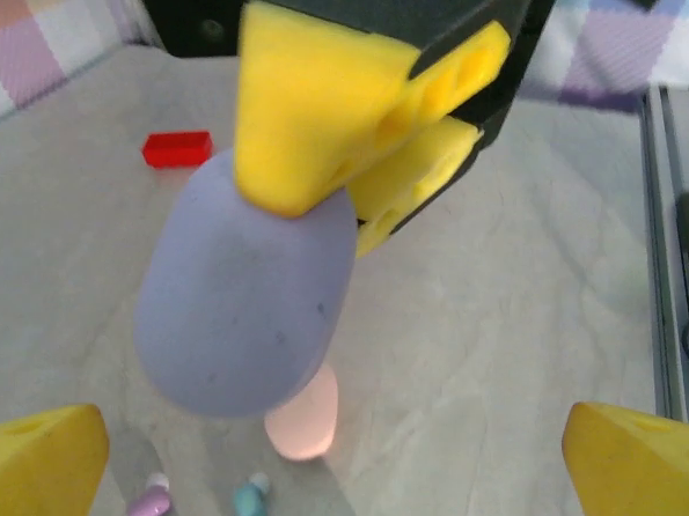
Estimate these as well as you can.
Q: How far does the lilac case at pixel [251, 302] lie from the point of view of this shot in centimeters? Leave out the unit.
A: 8.7
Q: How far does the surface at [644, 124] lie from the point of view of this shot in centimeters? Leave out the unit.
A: 49.8
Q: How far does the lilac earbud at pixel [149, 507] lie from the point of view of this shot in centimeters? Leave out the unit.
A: 23.3
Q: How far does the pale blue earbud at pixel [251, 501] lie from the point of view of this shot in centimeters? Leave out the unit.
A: 23.3
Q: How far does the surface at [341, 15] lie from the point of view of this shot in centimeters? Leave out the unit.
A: 7.6
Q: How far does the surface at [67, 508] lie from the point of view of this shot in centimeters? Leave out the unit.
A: 7.8
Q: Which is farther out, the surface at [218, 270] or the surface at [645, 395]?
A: surface at [645, 395]
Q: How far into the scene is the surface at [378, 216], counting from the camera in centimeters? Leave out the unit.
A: 11.7
